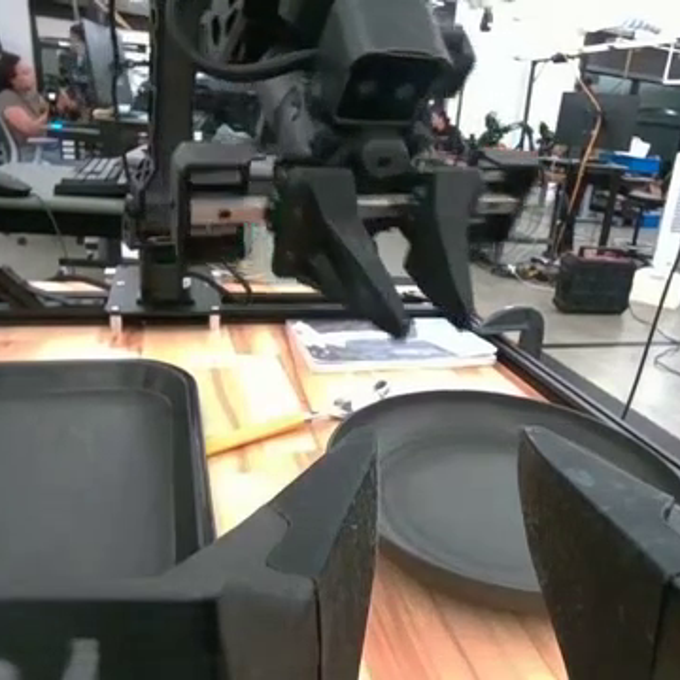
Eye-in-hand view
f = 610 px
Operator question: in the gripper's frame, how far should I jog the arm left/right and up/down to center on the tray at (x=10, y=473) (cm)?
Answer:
left 27.5 cm; down 17.2 cm
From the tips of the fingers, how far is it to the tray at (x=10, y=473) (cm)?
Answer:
41.5 cm
